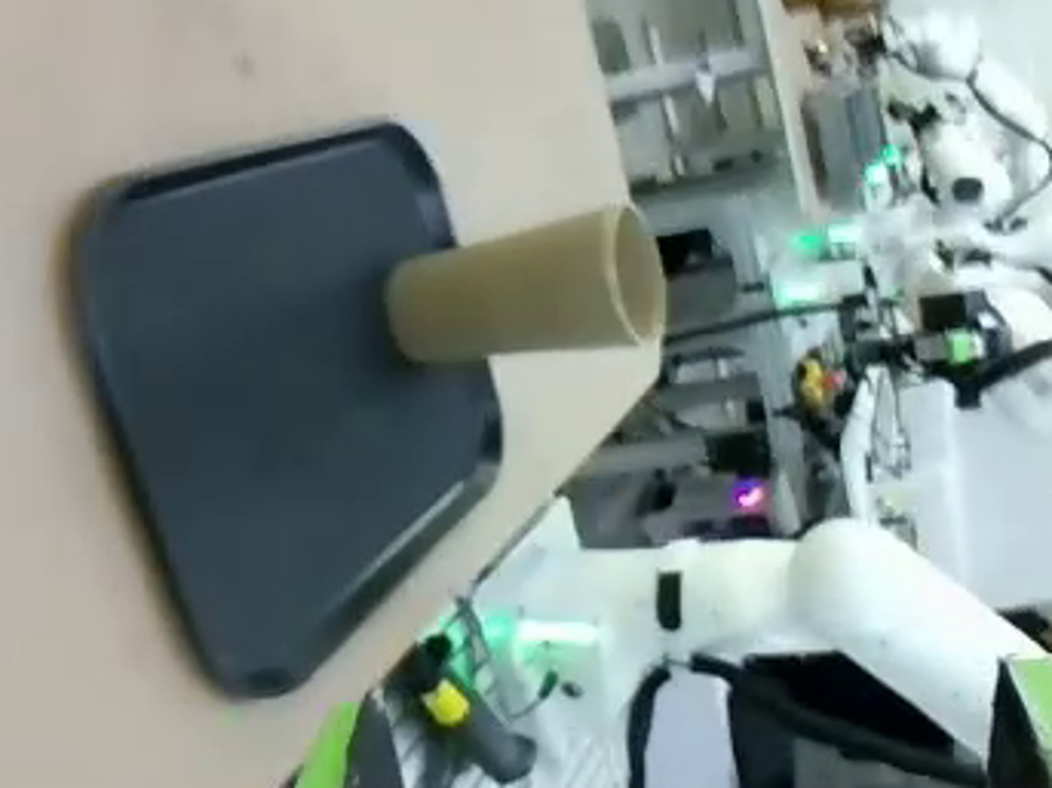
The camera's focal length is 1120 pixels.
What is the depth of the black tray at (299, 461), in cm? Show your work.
Real size ≈ 26.3 cm
Edges: (232, 156), (358, 624)
Size in the image = sqrt((358 - 232)^2 + (624 - 156)^2) = 485 px
Depth = focal length * real size / size in the image = 1120 * 26.3 / 485 = 60.7 cm
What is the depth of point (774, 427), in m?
2.591
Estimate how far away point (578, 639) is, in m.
1.022
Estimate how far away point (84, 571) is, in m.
0.429
